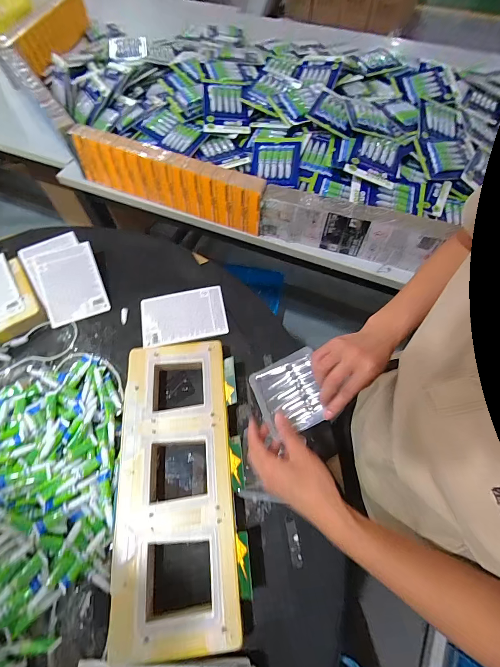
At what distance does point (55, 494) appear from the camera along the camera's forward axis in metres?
0.478

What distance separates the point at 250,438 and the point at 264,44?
1.480 metres

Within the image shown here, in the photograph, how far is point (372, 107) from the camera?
80.5 cm

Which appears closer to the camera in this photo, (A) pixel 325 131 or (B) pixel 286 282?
(A) pixel 325 131

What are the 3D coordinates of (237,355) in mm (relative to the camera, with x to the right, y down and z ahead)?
(-25, 43, 624)

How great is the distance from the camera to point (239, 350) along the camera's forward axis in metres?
0.629

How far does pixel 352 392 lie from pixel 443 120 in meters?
0.809

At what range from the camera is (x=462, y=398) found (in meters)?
0.267

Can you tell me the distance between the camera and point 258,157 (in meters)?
0.753

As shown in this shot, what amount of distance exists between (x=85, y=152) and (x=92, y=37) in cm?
85.9

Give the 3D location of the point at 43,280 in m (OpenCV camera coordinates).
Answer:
(-0.436, -0.112, 0.668)

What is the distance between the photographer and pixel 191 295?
673mm

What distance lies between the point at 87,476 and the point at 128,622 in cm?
20.0

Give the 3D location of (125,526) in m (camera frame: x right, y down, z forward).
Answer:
(-0.179, 0.277, 0.453)

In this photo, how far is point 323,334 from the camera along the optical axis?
1.529 meters

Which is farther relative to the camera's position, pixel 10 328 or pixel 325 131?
pixel 325 131

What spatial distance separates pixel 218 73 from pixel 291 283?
2.879ft

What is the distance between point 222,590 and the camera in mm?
421

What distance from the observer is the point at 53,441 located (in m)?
0.513

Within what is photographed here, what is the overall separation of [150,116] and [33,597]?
1047 millimetres

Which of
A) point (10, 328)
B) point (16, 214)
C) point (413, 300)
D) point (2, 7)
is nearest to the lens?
point (413, 300)

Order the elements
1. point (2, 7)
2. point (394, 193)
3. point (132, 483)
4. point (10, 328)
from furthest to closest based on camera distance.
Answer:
point (2, 7)
point (394, 193)
point (10, 328)
point (132, 483)

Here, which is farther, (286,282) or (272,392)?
(286,282)
